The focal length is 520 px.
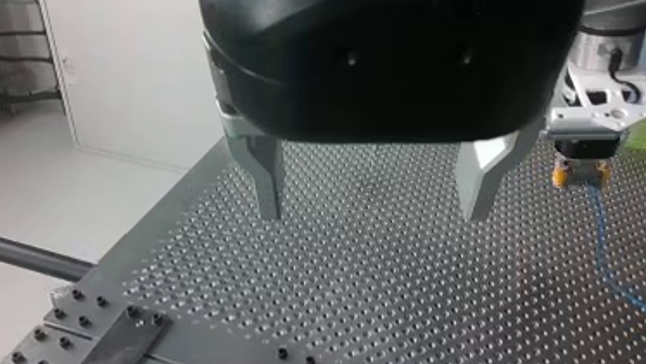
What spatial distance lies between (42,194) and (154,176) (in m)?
0.41

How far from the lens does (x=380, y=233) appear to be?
717 mm

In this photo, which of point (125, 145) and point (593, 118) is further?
point (125, 145)

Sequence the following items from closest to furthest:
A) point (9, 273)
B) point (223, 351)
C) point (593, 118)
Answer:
1. point (223, 351)
2. point (593, 118)
3. point (9, 273)

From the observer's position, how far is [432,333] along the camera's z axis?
22.77 inches

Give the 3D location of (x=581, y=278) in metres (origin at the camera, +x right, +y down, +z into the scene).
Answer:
(0.332, 0.124, 0.670)

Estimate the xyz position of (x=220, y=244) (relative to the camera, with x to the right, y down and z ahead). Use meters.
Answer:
(-0.133, 0.080, 0.679)

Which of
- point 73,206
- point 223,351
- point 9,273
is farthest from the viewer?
point 73,206

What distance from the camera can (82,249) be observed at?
1.77 metres

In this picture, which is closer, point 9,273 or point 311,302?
point 311,302

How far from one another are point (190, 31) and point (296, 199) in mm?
1226

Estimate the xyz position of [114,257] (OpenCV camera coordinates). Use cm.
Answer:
(-25.2, 9.2, 64.3)

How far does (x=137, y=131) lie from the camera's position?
6.891 ft

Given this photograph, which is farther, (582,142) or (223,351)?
(582,142)

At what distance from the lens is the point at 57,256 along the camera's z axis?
684mm

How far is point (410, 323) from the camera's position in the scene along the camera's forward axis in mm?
589

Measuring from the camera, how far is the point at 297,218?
733 millimetres

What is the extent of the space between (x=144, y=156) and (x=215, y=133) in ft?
1.20

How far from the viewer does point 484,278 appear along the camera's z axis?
0.66m

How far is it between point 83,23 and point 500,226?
1.72m

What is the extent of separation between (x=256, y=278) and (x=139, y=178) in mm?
1639

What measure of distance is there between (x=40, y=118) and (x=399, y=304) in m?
2.37

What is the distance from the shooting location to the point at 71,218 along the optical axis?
189.9 cm
